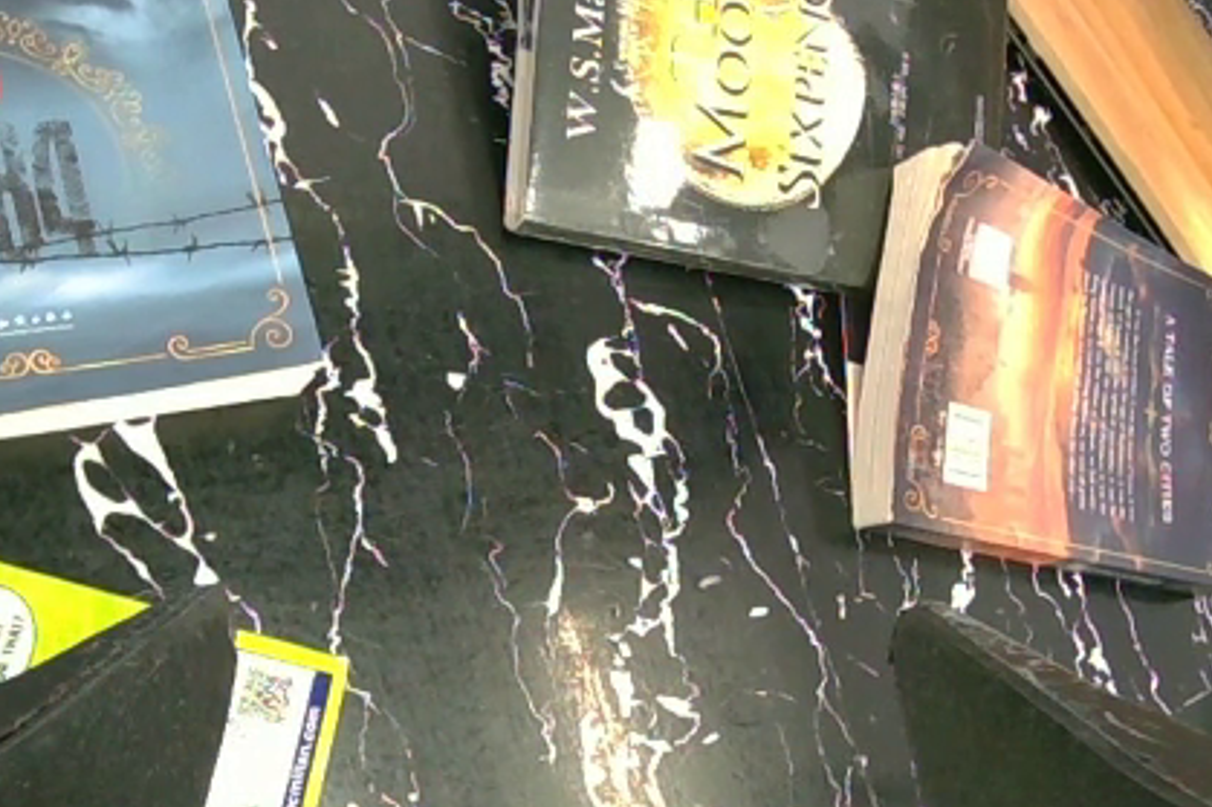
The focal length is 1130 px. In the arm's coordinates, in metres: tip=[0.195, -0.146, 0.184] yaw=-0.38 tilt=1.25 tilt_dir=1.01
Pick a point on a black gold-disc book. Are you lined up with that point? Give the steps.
Black gold-disc book: at (744, 41)
Where the gripper would land if it went straight down: (275, 733)
Error right in the picture ≈ 0.139 m
Error up in the picture ≈ 0.251 m
Picture right, in the arm's axes = (cos(yaw), sin(yaw)) = (cos(-0.38), sin(-0.38)) = (0.929, -0.371)
Picture up, in the arm's axes = (-sin(yaw), cos(yaw)) = (0.371, 0.929)
Move = error right · picture right + error up · picture up = 0.139 · (0.929, -0.371) + 0.251 · (0.371, 0.929) = (0.222, 0.182) m
Target = tip + move = (0.195, -0.146) + (0.222, 0.182) = (0.417, 0.036) m
Distance to move = √(0.222² + 0.182²) = 0.287 m
Lined up (within 0.02 m)? 0.287 ≥ 0.02, so no
